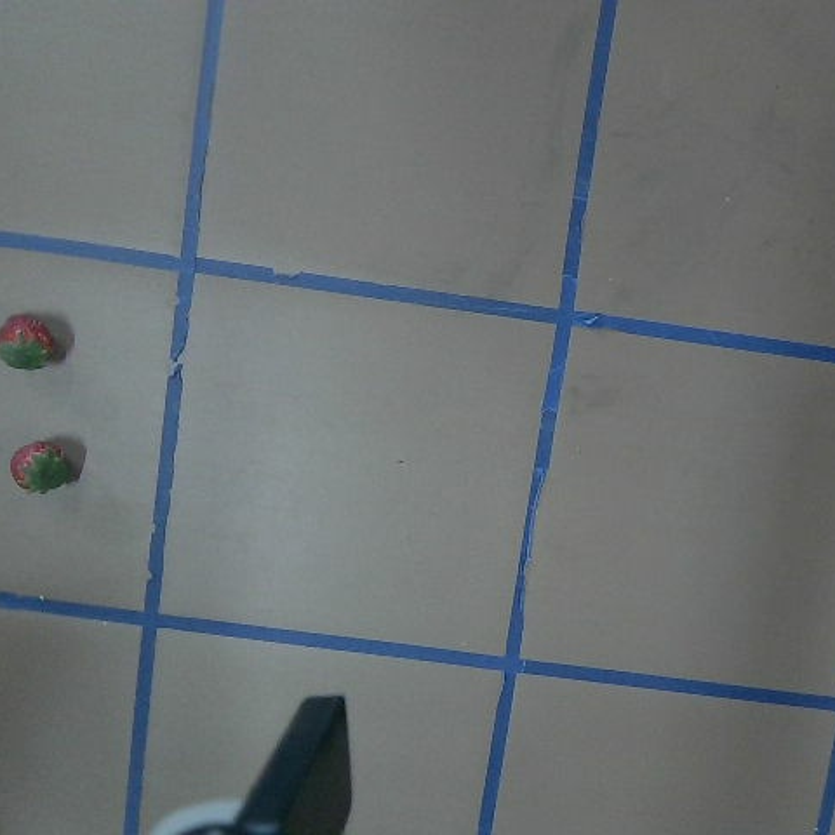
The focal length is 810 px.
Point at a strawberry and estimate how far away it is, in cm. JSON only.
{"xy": [25, 340], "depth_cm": 49.4}
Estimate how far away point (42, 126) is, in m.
0.502
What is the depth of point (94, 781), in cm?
55.8
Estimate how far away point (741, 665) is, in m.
0.562
